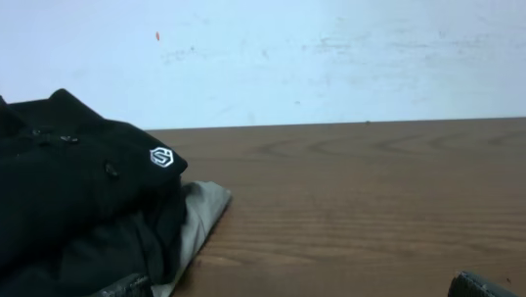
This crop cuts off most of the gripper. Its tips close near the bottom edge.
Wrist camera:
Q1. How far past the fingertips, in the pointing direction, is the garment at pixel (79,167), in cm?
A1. The axial distance from the jaws to the garment at pixel (79,167) is 13.8 cm.

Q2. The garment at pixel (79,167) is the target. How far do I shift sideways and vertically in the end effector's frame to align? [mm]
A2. In the tool frame, pointing the fingers straight at the garment at pixel (79,167) calls for a shift of 162 mm to the left and 22 mm down.

